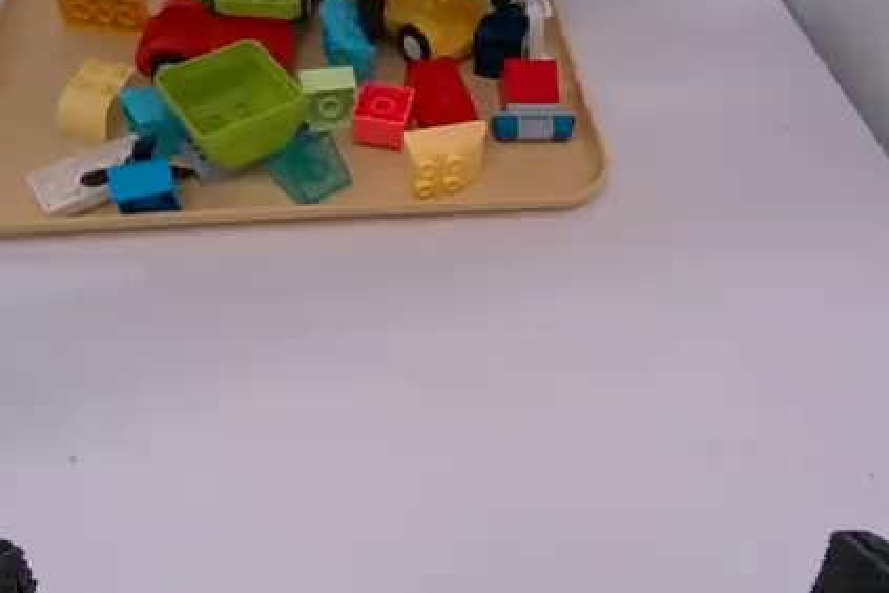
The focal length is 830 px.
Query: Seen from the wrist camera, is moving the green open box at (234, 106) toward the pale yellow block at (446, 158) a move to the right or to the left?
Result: right
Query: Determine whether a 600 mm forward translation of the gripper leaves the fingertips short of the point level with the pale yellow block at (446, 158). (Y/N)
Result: N
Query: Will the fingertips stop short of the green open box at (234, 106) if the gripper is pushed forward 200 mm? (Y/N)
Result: Y
